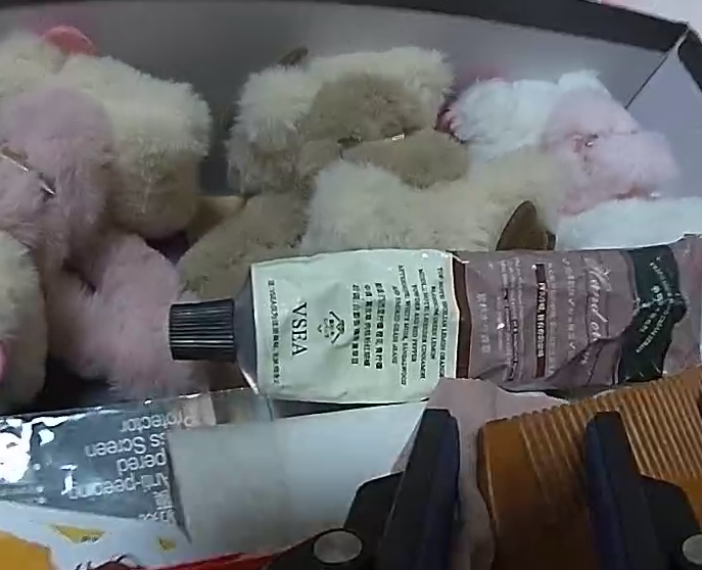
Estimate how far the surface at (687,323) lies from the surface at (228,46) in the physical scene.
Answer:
154 mm or so.
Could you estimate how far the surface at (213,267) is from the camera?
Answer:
Looks like 172 mm.
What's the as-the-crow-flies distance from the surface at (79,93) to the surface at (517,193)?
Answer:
roughly 119 mm
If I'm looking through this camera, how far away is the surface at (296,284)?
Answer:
The camera is 136 mm from the surface at (296,284).
